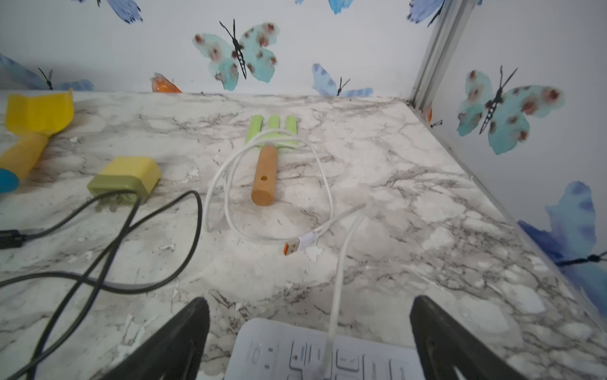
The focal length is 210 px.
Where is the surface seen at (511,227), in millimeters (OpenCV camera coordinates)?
(219, 39, 225)

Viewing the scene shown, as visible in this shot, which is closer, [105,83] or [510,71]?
[510,71]

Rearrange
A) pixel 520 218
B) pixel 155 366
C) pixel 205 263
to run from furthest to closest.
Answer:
pixel 520 218 > pixel 205 263 > pixel 155 366

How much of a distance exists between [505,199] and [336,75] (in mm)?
353

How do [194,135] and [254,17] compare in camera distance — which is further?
[254,17]

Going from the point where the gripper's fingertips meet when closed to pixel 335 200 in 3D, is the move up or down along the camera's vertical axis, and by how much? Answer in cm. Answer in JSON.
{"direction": "up", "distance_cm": 3.9}

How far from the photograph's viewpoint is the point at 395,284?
0.578 ft

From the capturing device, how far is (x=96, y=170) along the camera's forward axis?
24.5 centimetres

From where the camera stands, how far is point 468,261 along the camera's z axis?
19.5 cm

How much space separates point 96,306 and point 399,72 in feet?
1.804

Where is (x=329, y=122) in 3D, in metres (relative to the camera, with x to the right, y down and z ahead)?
(0.042, -0.102, 0.354)

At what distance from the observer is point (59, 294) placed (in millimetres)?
156

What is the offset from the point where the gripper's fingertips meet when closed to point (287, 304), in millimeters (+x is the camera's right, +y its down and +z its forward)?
(-14, 31, 66)

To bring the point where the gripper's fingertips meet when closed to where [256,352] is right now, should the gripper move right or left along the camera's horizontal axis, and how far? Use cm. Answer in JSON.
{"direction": "left", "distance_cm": 3.2}

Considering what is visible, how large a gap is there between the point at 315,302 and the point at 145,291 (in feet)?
0.426

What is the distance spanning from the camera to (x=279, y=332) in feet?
0.487

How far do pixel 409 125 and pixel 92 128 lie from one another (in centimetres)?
48.8

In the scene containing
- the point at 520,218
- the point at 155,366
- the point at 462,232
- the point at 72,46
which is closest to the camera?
the point at 155,366

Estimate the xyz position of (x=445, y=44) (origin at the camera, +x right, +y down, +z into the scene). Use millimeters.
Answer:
(267, -254, 401)

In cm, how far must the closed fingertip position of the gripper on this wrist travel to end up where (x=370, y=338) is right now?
8.5

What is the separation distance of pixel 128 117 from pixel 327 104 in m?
0.327

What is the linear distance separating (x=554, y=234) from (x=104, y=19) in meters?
0.716

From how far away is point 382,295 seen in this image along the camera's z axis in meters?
0.170

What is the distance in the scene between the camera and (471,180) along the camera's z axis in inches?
10.88

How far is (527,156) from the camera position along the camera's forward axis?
0.965ft

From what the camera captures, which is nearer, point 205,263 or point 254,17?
point 205,263

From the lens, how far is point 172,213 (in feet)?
0.690
